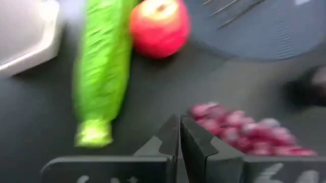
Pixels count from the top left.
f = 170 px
To grasp the grapes @ column 244, row 129, the jaws have to slide right.
